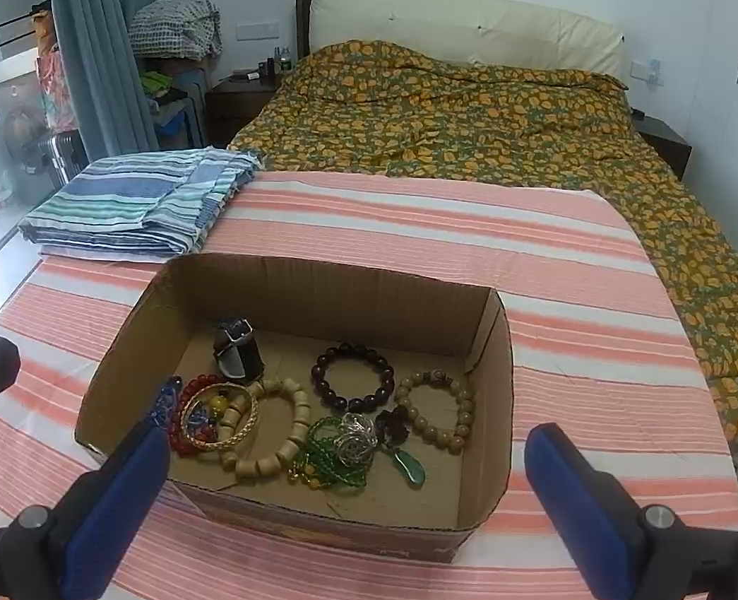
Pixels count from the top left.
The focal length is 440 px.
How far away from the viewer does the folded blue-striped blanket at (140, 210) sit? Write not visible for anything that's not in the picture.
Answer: about 50.3 cm
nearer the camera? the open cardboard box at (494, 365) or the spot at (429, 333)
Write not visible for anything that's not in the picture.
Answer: the open cardboard box at (494, 365)
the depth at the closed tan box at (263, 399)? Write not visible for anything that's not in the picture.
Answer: not visible
